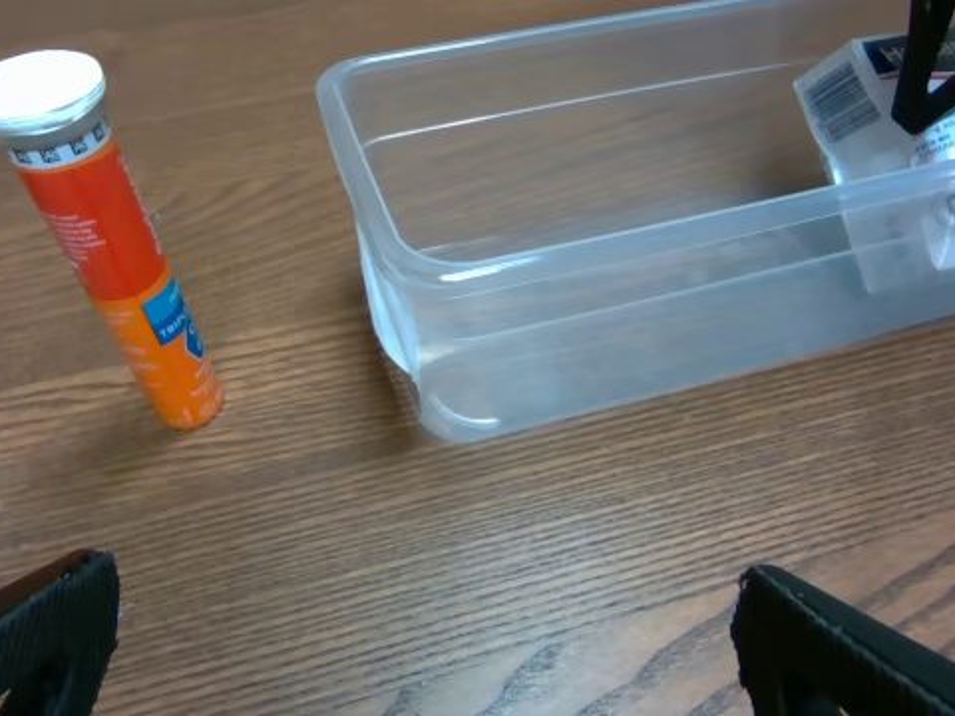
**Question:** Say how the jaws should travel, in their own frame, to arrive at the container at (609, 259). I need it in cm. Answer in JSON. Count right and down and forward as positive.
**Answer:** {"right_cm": 5.0, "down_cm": -2.0, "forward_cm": 9.6}

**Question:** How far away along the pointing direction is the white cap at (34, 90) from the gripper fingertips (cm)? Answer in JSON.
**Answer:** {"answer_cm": 10.2}

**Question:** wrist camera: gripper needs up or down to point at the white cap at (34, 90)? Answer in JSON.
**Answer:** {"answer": "up"}

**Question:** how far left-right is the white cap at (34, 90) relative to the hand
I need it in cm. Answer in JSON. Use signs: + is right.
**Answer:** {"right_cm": -9.7}

